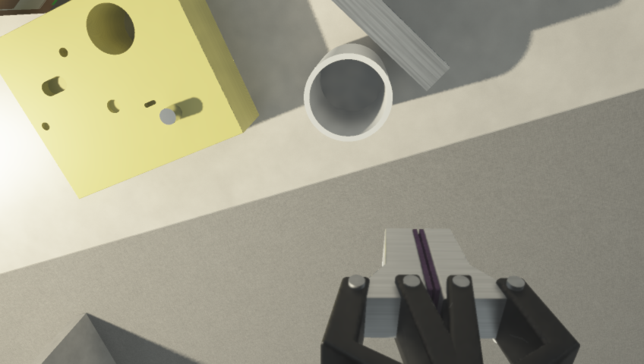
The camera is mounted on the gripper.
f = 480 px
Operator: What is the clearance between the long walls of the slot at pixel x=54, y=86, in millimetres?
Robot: 15 mm
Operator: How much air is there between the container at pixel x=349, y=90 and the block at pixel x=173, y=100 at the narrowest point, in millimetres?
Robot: 70 mm
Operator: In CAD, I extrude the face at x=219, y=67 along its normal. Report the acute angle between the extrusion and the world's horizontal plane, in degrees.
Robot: 0 deg
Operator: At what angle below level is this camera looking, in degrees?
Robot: 68 deg
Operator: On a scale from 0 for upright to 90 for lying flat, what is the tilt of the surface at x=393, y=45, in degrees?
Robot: 90 deg
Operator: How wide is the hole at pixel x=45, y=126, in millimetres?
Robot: 8 mm
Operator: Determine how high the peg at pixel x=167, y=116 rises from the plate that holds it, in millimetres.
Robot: 17 mm
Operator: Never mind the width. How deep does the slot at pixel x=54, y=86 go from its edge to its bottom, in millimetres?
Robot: 10 mm
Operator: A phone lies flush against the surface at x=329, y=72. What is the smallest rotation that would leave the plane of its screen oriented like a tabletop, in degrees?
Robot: 0 deg
